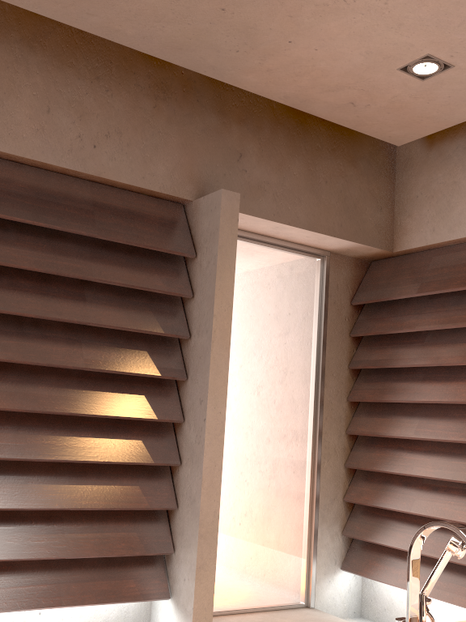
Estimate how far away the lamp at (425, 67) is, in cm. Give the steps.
Opposite edges: (398, 69), (452, 66)
True size ~ 23.0 cm
Size in pixels = sqrt((452 - 398)**2 + (69 - 66)**2) = 54 px
Focal length ~ 720 px
Depth = focal length * true size / size in pixels = 720 * 23.0 / 54 = 306.7 cm
